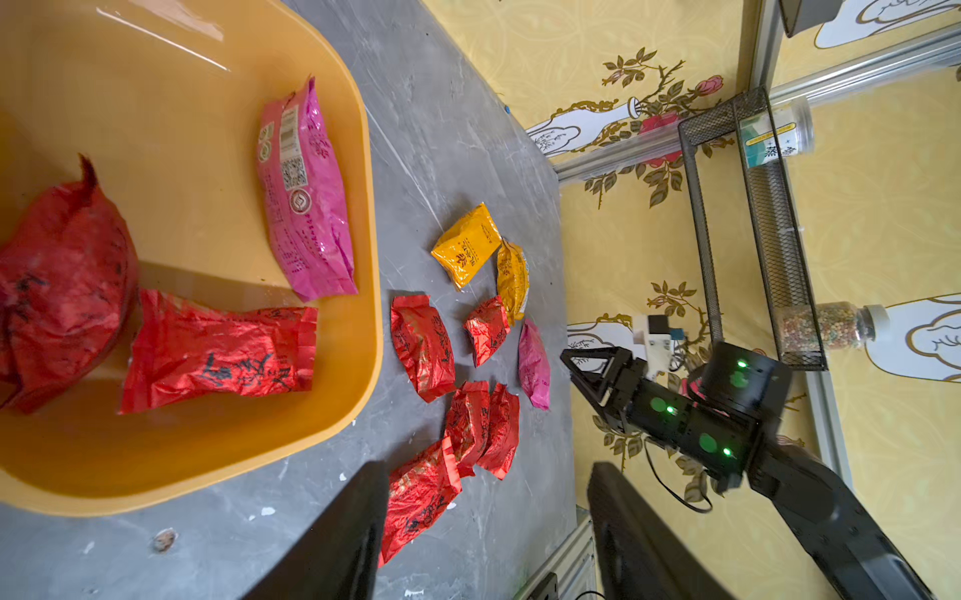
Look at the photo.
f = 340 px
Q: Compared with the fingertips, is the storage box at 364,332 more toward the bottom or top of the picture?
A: top
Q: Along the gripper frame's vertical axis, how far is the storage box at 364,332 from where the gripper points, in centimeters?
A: down 4.3
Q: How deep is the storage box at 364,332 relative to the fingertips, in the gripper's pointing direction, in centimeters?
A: 13.8
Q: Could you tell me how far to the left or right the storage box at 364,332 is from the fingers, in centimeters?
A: left 8.4
